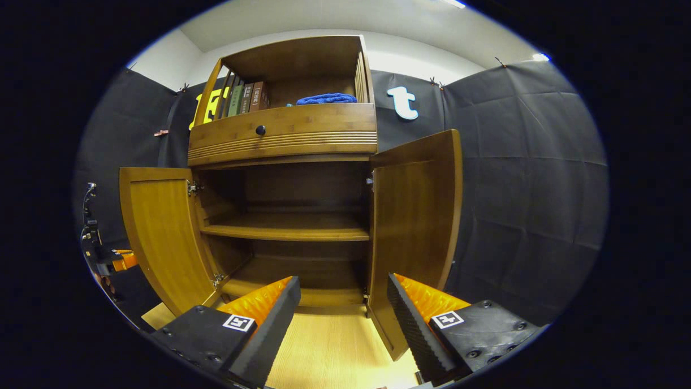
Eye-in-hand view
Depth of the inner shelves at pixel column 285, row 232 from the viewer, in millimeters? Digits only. 470
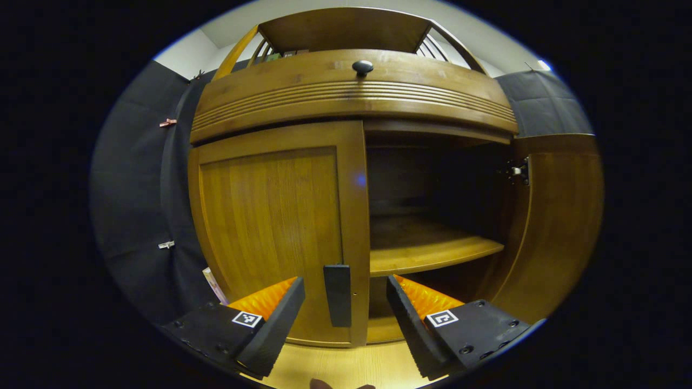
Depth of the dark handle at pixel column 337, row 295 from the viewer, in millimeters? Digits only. 183
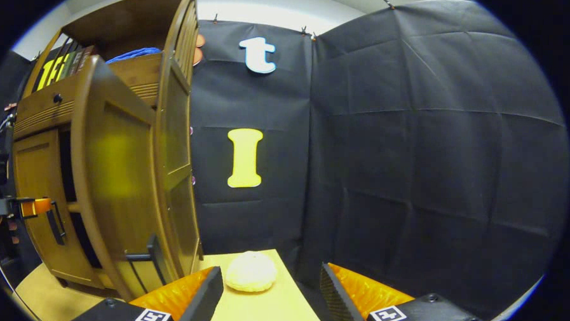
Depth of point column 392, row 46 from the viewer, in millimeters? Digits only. 658
